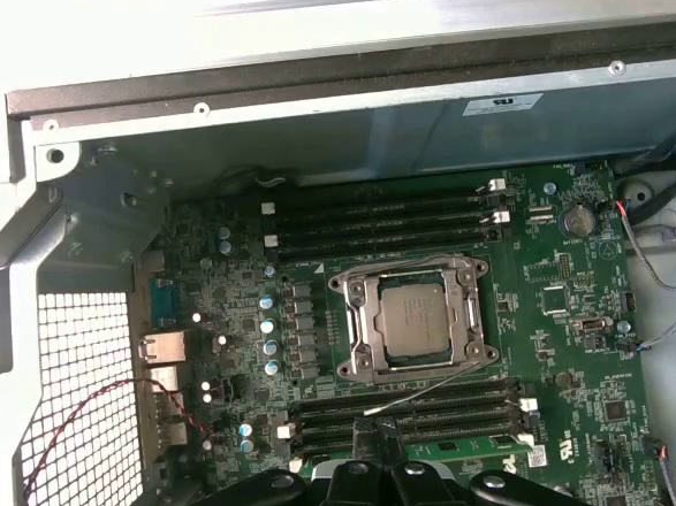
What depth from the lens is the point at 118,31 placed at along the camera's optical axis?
153 millimetres

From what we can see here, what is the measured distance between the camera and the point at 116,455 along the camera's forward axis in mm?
226

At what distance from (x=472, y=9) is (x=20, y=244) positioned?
0.578 ft

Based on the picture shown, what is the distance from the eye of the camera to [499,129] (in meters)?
0.223

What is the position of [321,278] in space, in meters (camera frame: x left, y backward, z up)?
(0.010, -0.294, -0.017)

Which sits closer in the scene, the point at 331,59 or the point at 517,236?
the point at 331,59

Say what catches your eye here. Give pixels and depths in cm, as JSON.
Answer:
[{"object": "cpu cover", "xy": [356, 322], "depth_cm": 28.7}, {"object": "thin metal lever rod", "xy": [437, 381], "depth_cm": 28.6}]

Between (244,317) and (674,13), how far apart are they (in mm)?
256

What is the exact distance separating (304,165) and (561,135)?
0.462ft

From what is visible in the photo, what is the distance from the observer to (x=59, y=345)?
18.9cm

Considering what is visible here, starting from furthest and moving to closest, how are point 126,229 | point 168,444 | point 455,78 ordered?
point 168,444 > point 126,229 > point 455,78

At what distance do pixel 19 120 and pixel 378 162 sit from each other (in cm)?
16.9

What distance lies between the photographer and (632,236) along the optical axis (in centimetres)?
27.0

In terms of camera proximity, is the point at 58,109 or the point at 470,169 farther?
the point at 470,169

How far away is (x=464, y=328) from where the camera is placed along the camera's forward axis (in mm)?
281

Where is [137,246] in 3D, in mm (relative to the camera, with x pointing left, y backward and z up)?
(104, -238, 3)

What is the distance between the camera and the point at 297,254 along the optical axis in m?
0.294

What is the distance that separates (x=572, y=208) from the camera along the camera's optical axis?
0.943ft
